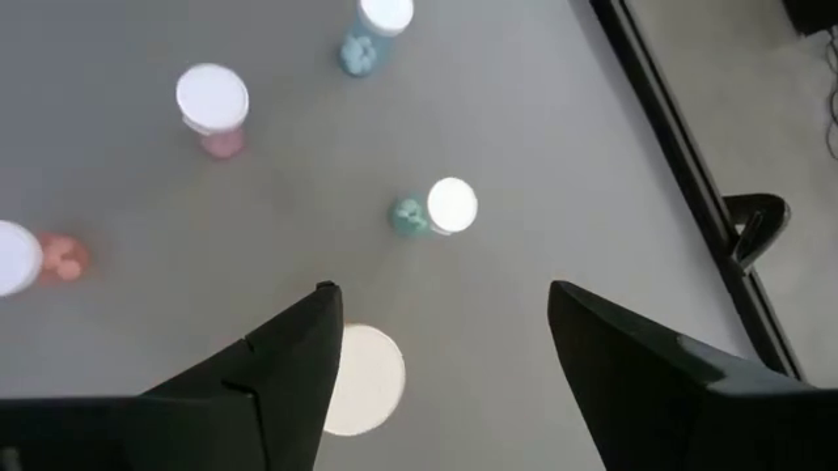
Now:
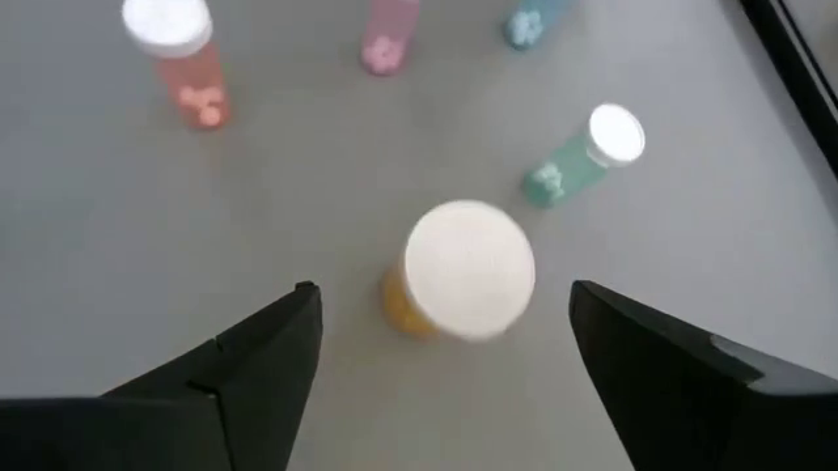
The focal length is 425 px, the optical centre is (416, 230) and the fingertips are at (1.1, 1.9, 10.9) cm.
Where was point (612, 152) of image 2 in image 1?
[450, 225]
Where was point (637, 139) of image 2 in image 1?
[470, 208]
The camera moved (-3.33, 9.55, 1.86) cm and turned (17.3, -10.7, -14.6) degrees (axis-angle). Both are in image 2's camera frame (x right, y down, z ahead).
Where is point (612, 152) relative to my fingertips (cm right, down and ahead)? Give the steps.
In image 1: (450, 225)
Lens distortion: small
Corrected for the turn = (450, 225) rotated by (-17.3, 10.7, 14.6) degrees = (518, 378)
Parallax in y = 378 - 152 = 226 px
Pixels from centre = 378 - 230 = 148 px
Depth = (focal length * move down - pixels from centre * move ahead) / parallax = (425 * 9.55 - 148 * 1.86) / 226 = (4058.75 - 275.28) / 226 = 3783.47 / 226 = 16.7 cm
Right of the camera = (x - centre x) * depth / focal length = (612 - 416) * 16.7 / 425 = 7.7 cm
Down from the camera = (y - centre y) * depth / focal length = (152 - 230) * 16.7 / 425 = -3.1 cm
Offset = (right, down, depth) - fingertips = (7.7, -3.1, 16.7) - (1.1, 1.9, 10.9) = (6.6, -5.0, 5.8) cm
If I closed now, would that point be between the fingertips? no
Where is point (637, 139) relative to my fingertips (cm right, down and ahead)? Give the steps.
In image 1: (470, 208)
Lens distortion: small
Corrected for the turn = (470, 208) rotated by (-17.3, 10.7, 14.6) degrees = (544, 366)
Parallax in y = 366 - 139 = 227 px
Pixels from centre = 366 - 230 = 136 px
Depth = (focal length * move down - pixels from centre * move ahead) / parallax = (425 * 9.55 - 136 * 1.86) / 227 = (4058.75 - 252.96) / 227 = 3805.79 / 227 = 16.8 cm
Right of the camera = (x - centre x) * depth / focal length = (637 - 416) * 16.8 / 425 = 8.7 cm
Down from the camera = (y - centre y) * depth / focal length = (139 - 230) * 16.8 / 425 = -3.6 cm
Offset = (right, down, depth) - fingertips = (8.7, -3.6, 16.8) - (1.1, 1.9, 10.9) = (7.6, -5.5, 5.9) cm
If I closed now, would that point be between the fingertips? no
